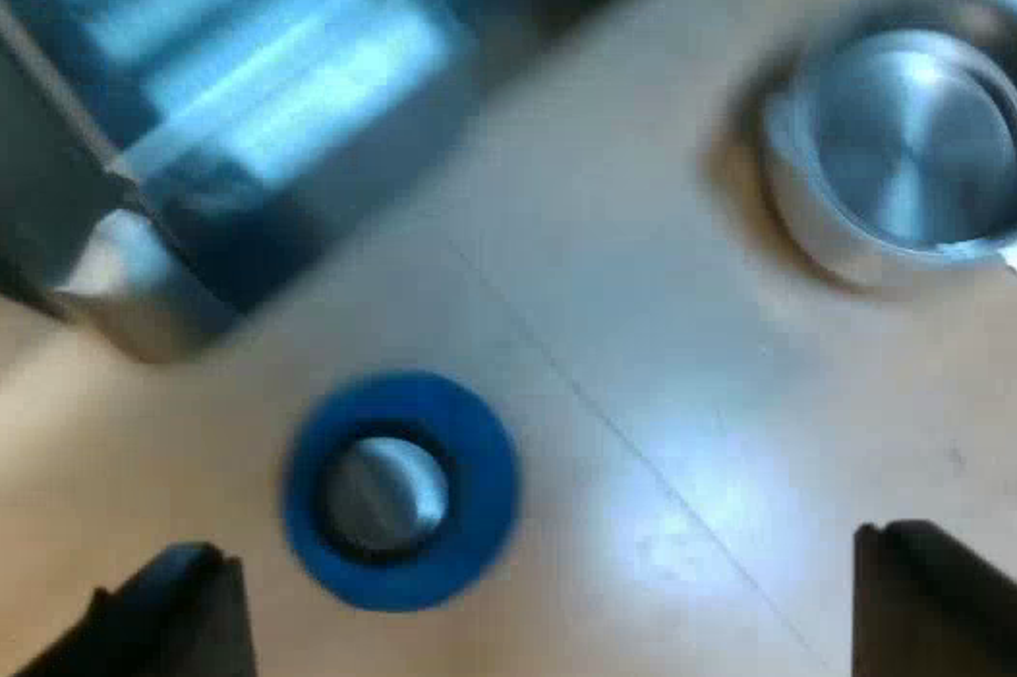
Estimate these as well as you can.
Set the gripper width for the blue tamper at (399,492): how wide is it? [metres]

Roughly 0.050 metres

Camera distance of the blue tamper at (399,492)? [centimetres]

Roughly 25.2 centimetres

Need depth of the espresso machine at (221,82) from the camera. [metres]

Roughly 0.211 metres

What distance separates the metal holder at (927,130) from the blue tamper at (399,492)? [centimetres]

Roughly 13.7 centimetres

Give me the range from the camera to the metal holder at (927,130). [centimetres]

Roughly 25.2 centimetres

